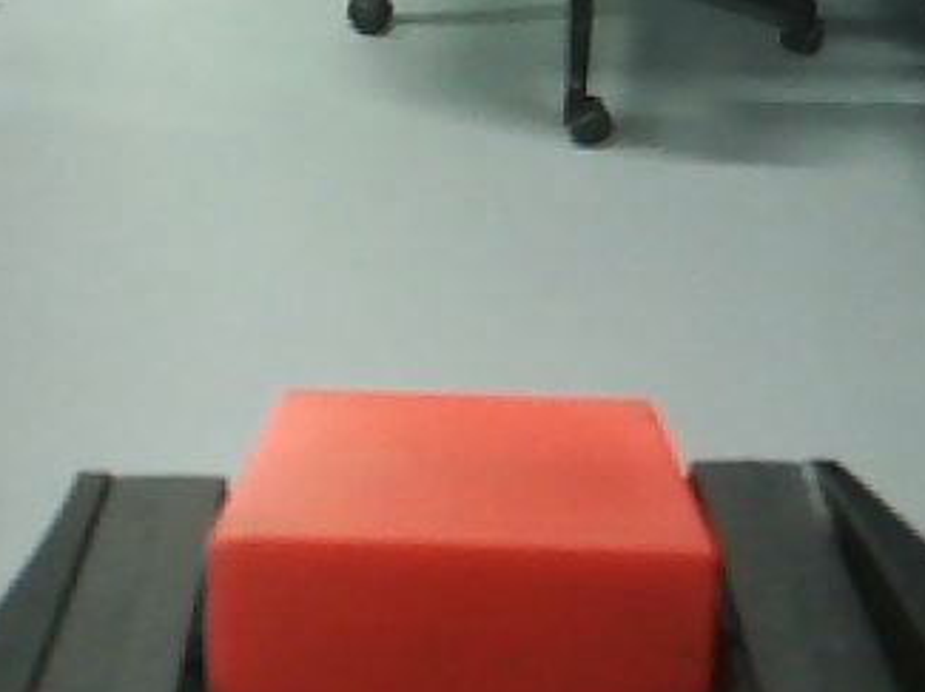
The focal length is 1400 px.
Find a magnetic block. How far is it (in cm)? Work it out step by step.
Location: (462, 588)
Edges: (209, 650), (712, 650)
Span in pixels = 712 - 209 = 503 px
Actual span ≈ 3.3 cm
Distance = focal length × actual span / span in pixels = 1400 × 3.3 / 503 = 9.2 cm
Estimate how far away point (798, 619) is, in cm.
9.3
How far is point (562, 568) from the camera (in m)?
0.092
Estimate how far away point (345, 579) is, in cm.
9.1
